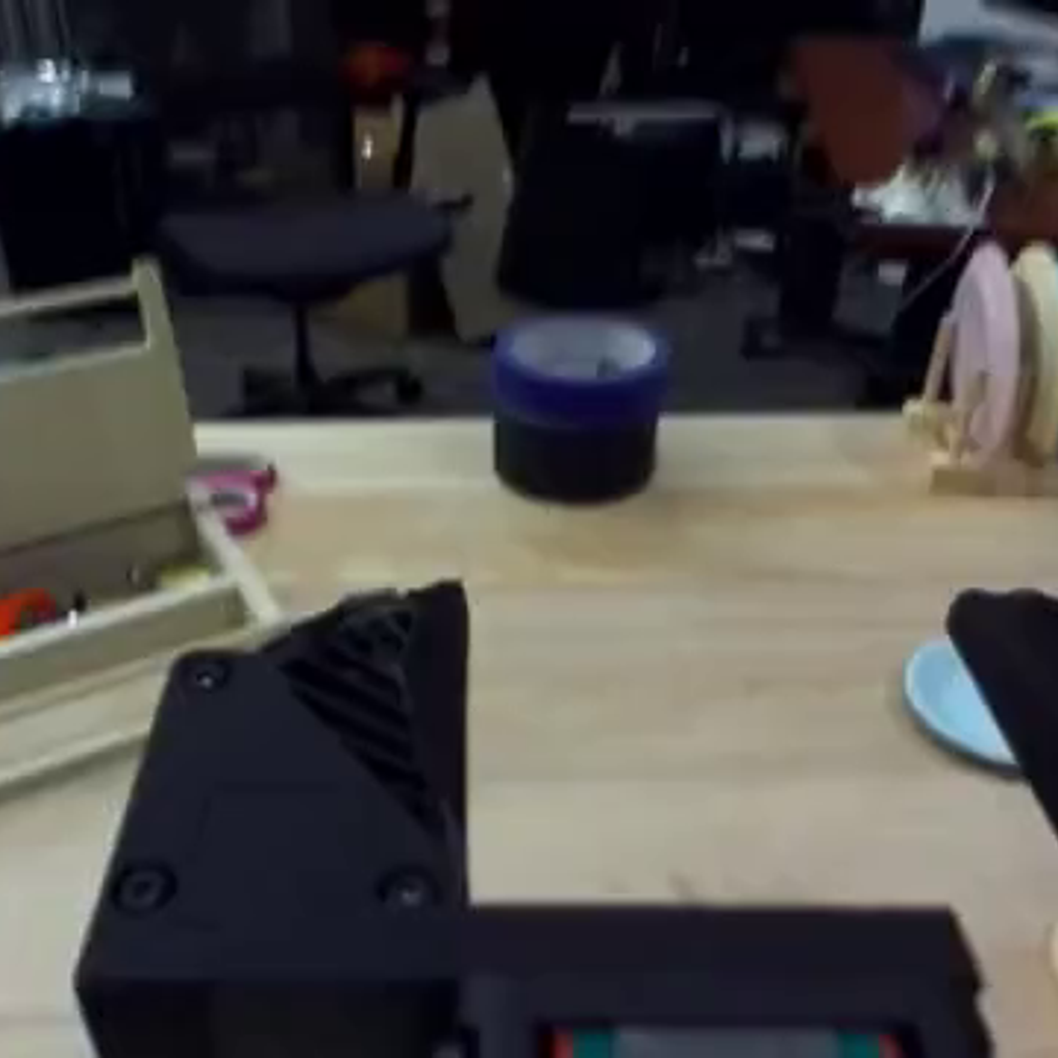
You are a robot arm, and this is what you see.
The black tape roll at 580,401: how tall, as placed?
3.1 inches.
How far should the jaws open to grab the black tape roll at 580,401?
3.4 inches.
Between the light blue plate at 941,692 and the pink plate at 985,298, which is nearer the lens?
The light blue plate.
